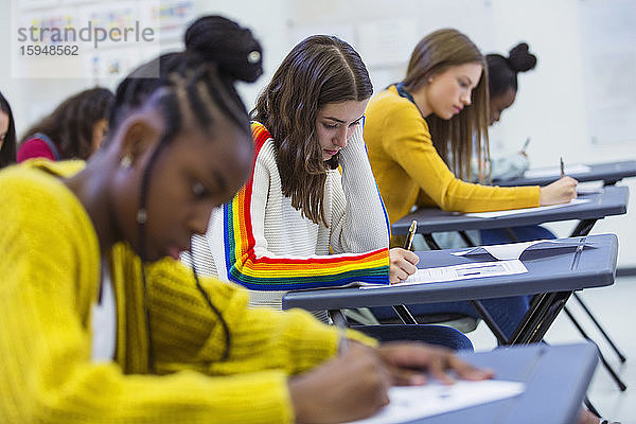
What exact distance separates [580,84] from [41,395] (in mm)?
4312

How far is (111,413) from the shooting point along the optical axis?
26.1 inches

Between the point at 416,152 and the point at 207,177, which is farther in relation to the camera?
the point at 416,152

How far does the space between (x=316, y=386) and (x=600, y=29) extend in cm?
425

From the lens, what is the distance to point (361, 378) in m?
0.75

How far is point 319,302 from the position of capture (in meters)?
1.52

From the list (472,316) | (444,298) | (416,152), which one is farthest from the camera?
(416,152)

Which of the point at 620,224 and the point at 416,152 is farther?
the point at 620,224

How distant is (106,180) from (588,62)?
4.19 meters

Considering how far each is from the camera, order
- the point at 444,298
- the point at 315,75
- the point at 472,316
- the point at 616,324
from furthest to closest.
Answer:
the point at 616,324 → the point at 472,316 → the point at 315,75 → the point at 444,298

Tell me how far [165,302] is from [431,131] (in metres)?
2.18

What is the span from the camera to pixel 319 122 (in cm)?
179

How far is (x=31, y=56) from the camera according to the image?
15.7 ft

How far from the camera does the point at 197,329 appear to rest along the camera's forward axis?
995 mm

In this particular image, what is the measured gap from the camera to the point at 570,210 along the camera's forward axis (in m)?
2.34

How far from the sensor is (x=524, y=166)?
3641mm

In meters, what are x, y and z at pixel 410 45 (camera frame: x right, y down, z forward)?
(0.51, -0.92, 4.67)

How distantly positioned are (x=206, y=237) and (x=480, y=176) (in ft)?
5.41

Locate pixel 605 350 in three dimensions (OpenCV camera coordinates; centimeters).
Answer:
(112, 54, 330)

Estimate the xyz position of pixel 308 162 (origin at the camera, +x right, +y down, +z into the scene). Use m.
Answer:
(-0.02, -0.10, 1.76)

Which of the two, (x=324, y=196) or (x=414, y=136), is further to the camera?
(x=414, y=136)

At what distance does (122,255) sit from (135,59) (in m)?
4.03

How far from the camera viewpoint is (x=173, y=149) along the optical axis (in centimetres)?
76
